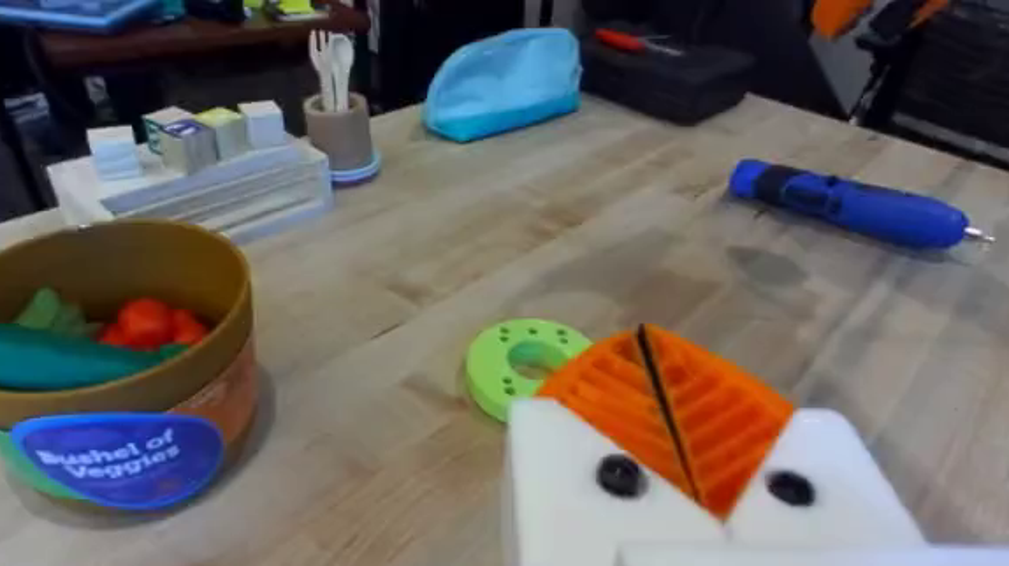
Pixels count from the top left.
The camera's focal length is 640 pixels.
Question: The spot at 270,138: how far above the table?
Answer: ~6.0 centimetres

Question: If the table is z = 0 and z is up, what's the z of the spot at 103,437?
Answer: ~7.0 centimetres

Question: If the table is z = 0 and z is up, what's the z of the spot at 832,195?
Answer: ~3.2 centimetres

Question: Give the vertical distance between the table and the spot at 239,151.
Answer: ~5.5 centimetres

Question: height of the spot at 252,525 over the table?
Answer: ~0.0 centimetres

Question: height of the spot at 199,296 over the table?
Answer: ~5.4 centimetres

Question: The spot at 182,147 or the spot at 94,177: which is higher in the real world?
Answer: the spot at 182,147

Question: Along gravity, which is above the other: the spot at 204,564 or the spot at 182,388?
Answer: the spot at 182,388

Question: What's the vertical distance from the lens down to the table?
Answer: ~28.4 centimetres

